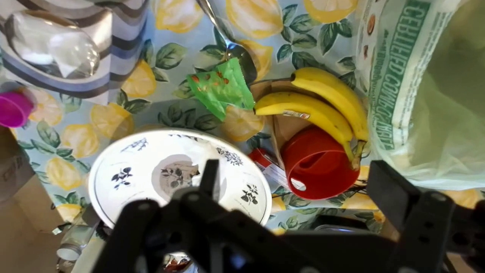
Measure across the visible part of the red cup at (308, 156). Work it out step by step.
Physical size ≈ 13.3 cm
Opposite edges: (294, 136), (335, 195)
Apparent size = √((335 − 294)² + (195 − 136)²) = 72 px
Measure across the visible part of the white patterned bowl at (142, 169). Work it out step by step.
Physical size ≈ 29.7 cm
Opposite edges: (88, 179), (264, 176)
Apparent size = √((264 − 88)² + (179 − 176)²) = 176 px
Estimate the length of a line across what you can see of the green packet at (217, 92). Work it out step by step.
Physical size ≈ 7.5 cm
Opposite edges: (199, 100), (245, 82)
Apparent size = √((245 − 199)² + (100 − 82)²) = 49 px
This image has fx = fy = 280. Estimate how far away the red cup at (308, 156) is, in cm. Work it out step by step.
Distance from the camera = focal length × physical size ÷ apparent size = 280 × 13.3 ÷ 72 = 51.7 cm
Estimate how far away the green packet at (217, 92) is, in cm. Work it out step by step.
Distance from the camera = focal length × physical size ÷ apparent size = 280 × 7.5 ÷ 49 = 42.9 cm
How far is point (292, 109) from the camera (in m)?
0.430
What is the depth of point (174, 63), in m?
0.426
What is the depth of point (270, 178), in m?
0.544
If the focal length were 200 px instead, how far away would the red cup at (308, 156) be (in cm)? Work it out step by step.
Distance from the camera = focal length × physical size ÷ apparent size = 200 × 13.3 ÷ 72 = 36.9 cm
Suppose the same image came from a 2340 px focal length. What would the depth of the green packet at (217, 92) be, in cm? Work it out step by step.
Distance from the camera = focal length × physical size ÷ apparent size = 2340 × 7.5 ÷ 49 = 358.2 cm
